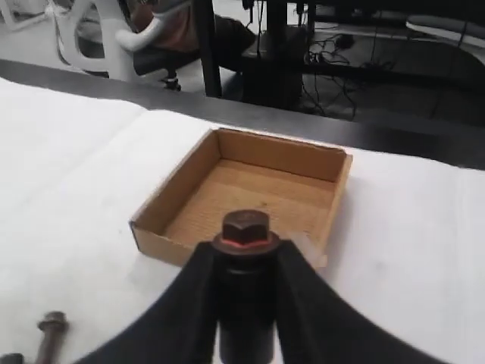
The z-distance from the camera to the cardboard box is 40 cm.
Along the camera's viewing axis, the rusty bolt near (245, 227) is 10 cm out.
